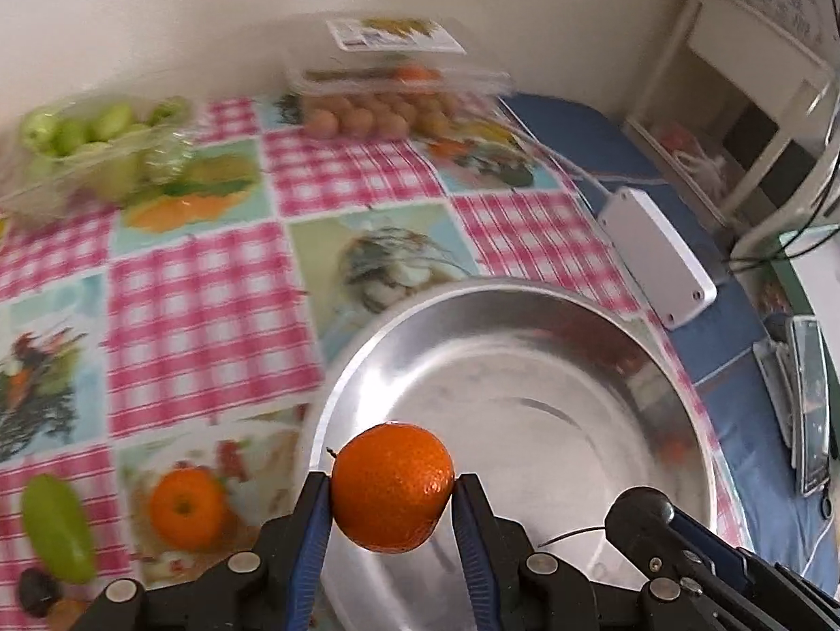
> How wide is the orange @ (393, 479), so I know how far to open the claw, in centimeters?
3.3 centimetres.
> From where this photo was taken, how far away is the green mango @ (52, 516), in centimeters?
13.5 centimetres.
